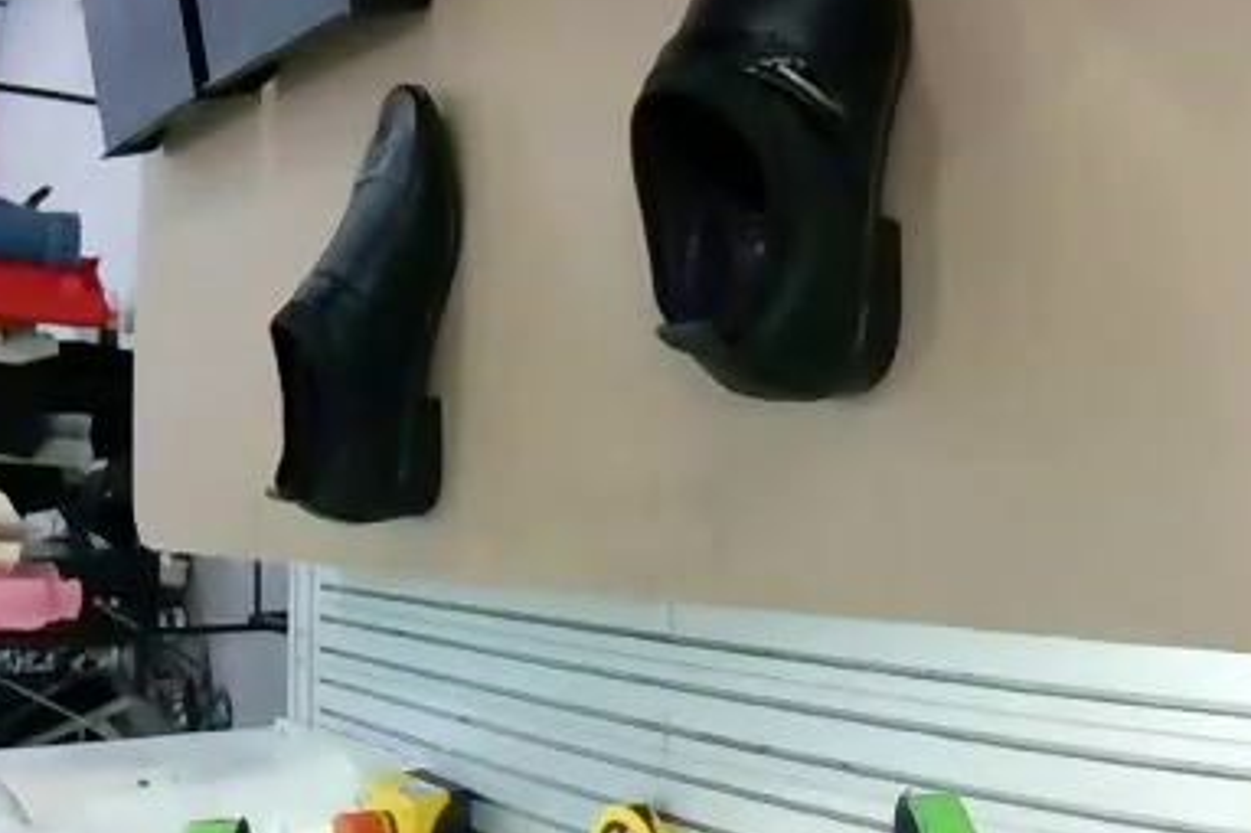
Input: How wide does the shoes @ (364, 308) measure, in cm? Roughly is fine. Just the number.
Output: 10
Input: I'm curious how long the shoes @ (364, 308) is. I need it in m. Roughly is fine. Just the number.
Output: 0.26
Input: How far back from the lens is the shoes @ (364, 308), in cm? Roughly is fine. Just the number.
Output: 68
